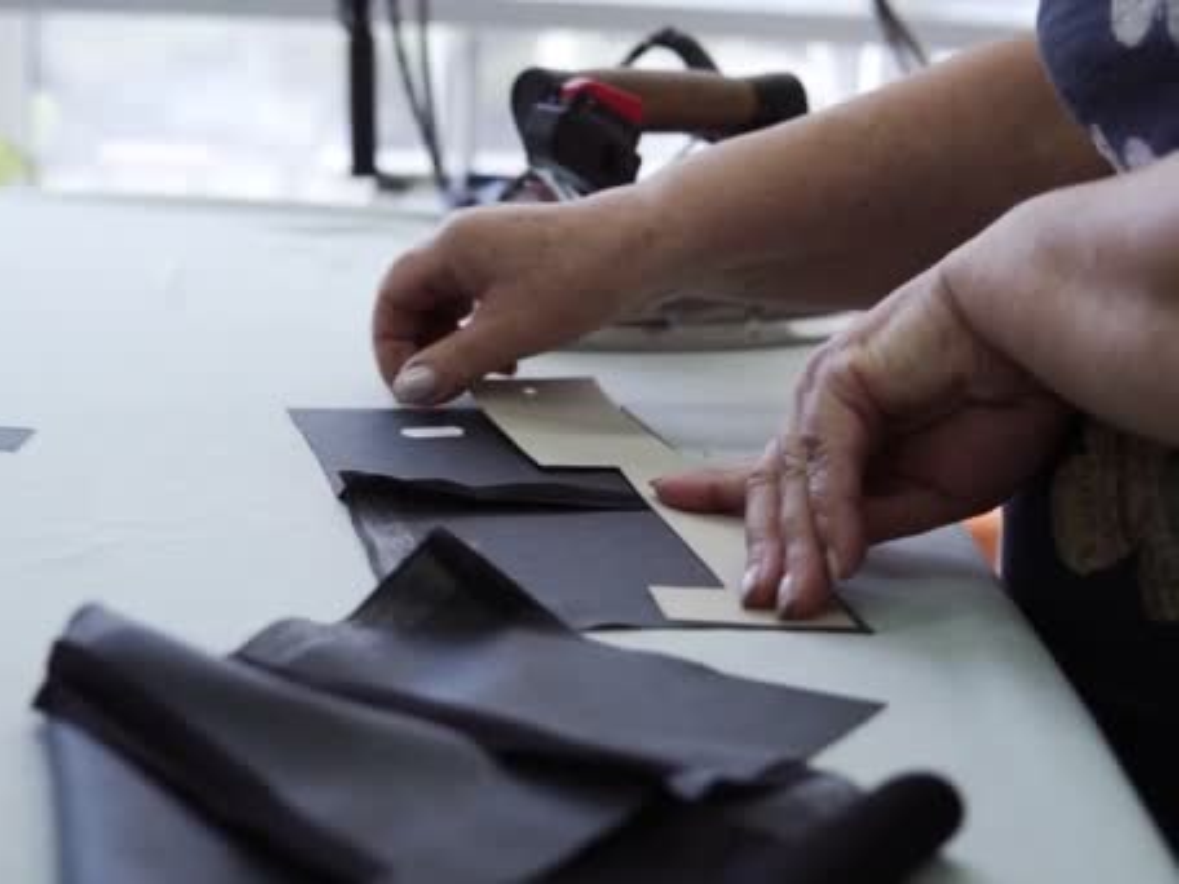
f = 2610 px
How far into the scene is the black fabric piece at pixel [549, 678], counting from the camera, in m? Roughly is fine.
0.99 m.

